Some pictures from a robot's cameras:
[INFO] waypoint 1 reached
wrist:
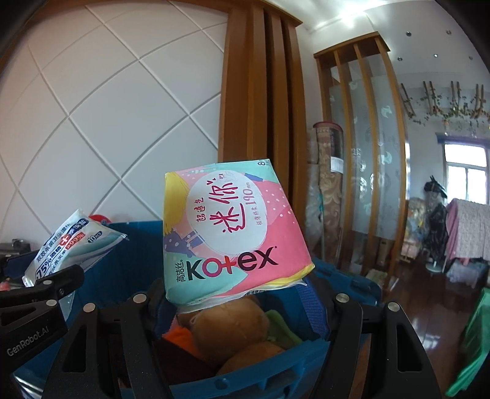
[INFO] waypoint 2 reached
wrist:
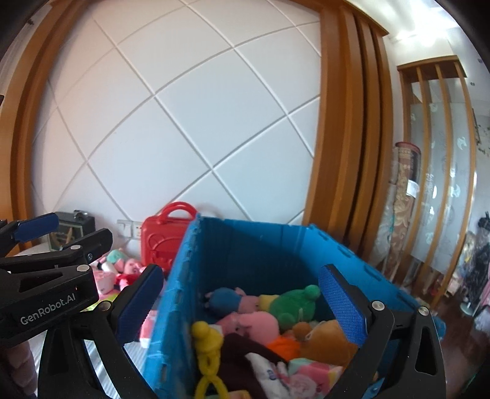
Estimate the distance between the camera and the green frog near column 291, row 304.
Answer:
14.4 in.
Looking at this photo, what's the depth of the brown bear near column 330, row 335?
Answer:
9.1 in.
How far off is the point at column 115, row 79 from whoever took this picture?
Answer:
21.4 in.
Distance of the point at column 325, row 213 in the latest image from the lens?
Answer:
30.6 in.
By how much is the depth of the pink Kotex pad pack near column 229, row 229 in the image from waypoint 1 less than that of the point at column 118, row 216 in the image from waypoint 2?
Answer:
24.2 in.
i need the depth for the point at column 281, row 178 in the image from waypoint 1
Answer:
34.5 in.
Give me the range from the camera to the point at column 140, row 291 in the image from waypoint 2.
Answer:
3.1 in.
